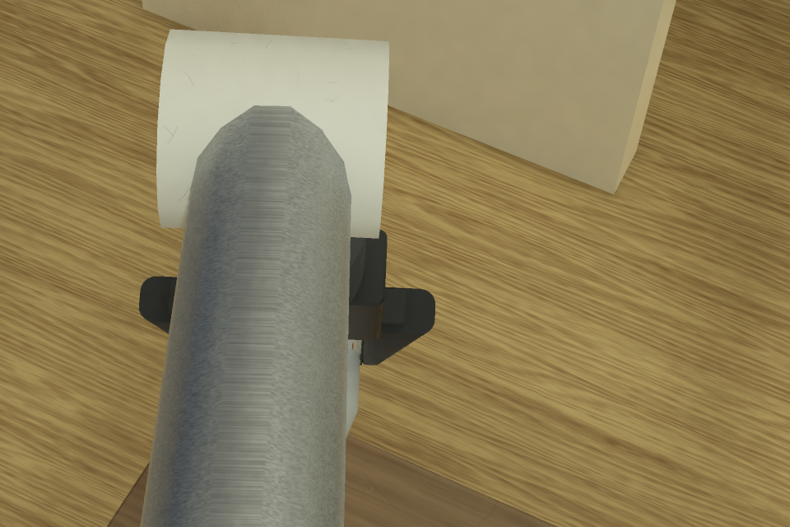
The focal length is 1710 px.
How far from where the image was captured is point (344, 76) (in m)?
0.483

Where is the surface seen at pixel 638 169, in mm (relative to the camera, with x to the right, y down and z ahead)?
(310, -120, 2183)

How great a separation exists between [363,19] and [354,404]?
143.5 centimetres

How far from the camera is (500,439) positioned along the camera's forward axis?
1.930 meters

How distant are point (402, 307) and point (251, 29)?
160.3 centimetres

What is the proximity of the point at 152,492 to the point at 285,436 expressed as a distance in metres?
0.031

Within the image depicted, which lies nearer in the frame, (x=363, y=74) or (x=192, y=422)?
(x=192, y=422)

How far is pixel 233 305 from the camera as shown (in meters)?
0.409

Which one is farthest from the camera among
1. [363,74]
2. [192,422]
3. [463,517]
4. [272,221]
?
[463,517]

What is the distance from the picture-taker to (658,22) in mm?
1915

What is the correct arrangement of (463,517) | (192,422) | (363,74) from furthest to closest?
1. (463,517)
2. (363,74)
3. (192,422)

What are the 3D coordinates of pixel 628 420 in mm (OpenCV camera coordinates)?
(266, 179, 1955)

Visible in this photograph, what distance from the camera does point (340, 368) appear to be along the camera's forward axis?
414 millimetres

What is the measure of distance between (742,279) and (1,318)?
88.7 cm

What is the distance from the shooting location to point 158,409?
1.337 ft

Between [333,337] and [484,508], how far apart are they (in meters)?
0.600

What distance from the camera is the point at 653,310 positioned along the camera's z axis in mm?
2051

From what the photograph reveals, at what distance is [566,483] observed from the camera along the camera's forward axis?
74.82 inches

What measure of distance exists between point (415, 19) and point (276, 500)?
68.94 inches

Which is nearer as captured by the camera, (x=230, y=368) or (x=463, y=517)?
(x=230, y=368)

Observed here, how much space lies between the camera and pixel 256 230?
43.3cm

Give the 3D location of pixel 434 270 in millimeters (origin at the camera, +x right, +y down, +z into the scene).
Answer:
(47, 8, 2067)
